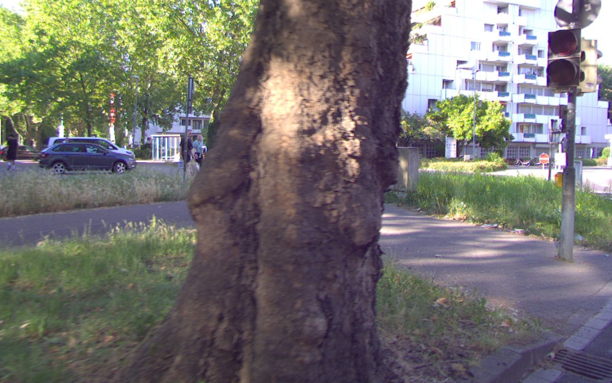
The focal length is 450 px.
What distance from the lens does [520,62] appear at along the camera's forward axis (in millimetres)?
67308

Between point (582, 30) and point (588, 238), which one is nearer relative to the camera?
point (582, 30)

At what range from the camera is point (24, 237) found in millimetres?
6232

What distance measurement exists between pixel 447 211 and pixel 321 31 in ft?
28.1

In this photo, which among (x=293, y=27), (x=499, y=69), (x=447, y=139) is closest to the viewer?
(x=293, y=27)

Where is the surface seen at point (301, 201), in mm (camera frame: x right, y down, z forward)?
(-119, 224, 10966)

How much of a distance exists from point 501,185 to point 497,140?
60.1 metres

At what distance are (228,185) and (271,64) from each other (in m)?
0.68

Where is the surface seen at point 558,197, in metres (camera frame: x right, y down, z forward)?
(5.83, 0.12, 10.84)

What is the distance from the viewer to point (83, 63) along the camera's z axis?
3012cm

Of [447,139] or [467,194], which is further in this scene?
[447,139]

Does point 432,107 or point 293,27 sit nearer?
point 293,27

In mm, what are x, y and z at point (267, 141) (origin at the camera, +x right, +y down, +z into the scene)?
(-207, -256, 2385)

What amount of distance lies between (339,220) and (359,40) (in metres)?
6.45

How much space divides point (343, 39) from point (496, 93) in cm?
6871

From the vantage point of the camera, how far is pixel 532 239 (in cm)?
795

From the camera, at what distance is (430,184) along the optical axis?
11487mm

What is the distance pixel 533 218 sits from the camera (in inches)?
357

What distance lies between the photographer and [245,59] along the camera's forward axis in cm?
260

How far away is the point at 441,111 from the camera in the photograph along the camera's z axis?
58.4 meters

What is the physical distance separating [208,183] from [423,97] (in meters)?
62.2

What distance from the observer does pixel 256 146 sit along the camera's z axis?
2.46 meters

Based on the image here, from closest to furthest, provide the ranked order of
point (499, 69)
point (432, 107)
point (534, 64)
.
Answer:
point (432, 107)
point (499, 69)
point (534, 64)
